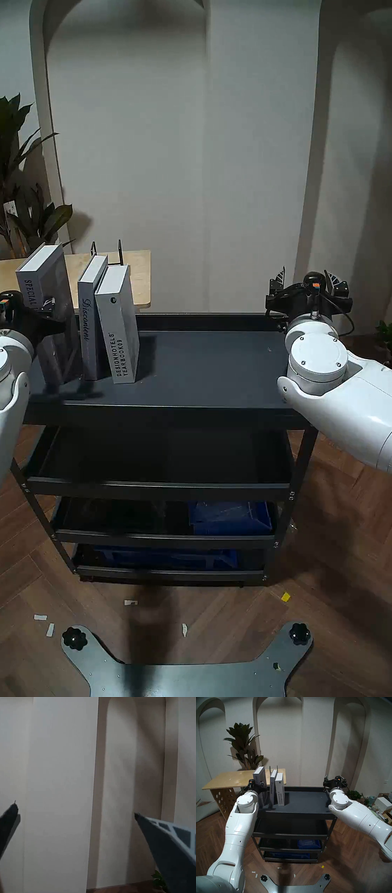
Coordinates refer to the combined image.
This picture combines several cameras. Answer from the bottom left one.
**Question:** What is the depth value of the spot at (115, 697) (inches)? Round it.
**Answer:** 61 inches

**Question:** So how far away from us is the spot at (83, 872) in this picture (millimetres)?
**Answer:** 1450 millimetres

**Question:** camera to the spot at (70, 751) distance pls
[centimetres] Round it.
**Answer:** 129 centimetres

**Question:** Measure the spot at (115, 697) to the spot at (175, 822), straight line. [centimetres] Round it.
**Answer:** 128 centimetres

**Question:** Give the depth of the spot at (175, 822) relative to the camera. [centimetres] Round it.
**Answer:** 170 centimetres

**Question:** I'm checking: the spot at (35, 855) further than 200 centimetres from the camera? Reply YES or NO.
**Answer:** NO

